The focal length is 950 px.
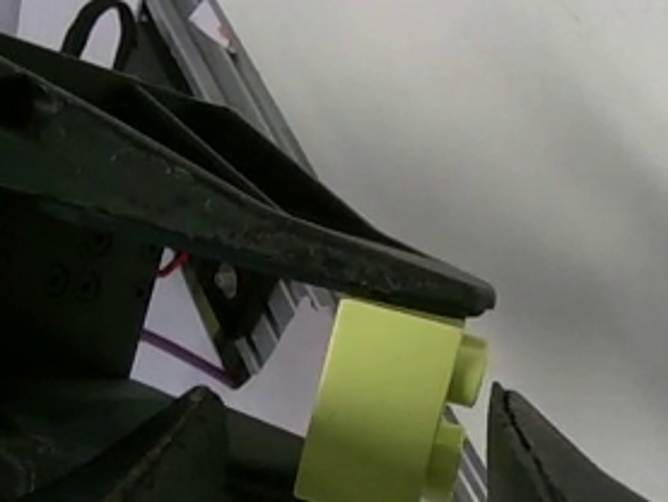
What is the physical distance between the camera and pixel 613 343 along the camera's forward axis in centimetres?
30.8

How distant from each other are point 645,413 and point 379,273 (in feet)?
0.598

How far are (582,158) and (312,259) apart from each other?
0.186m

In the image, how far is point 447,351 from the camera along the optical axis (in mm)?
141

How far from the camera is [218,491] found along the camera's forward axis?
145 mm

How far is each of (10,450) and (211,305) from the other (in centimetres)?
40.3

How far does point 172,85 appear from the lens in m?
0.556

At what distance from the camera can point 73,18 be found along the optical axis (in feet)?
2.261

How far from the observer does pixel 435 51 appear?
0.369m

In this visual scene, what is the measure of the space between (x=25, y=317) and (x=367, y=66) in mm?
253

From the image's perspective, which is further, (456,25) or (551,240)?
(456,25)

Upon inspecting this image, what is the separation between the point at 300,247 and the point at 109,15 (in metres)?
0.522

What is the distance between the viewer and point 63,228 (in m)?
0.186

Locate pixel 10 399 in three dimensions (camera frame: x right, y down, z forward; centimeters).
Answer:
(-5.4, 2.5, 16.1)

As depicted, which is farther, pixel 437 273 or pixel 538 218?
pixel 538 218

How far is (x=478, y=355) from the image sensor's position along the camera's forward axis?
14.4 centimetres

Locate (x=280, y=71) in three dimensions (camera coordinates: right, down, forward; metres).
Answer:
(-0.025, -0.087, 0.470)

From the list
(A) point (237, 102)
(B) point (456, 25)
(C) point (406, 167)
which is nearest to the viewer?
(B) point (456, 25)

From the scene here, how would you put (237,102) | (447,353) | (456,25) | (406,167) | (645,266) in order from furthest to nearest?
(237,102) > (406,167) > (456,25) > (645,266) > (447,353)

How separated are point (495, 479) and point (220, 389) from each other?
44.0cm

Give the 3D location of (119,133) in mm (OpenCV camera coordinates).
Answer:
(-32, -17, 146)

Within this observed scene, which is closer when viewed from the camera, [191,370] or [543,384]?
[543,384]

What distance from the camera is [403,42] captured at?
38.5cm
